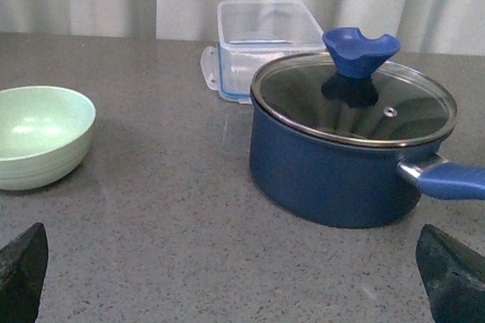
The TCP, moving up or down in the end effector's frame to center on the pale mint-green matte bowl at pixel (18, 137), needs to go 0.166 meters down.
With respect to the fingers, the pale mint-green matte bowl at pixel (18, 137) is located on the left.
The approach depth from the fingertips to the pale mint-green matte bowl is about 0.325 meters.
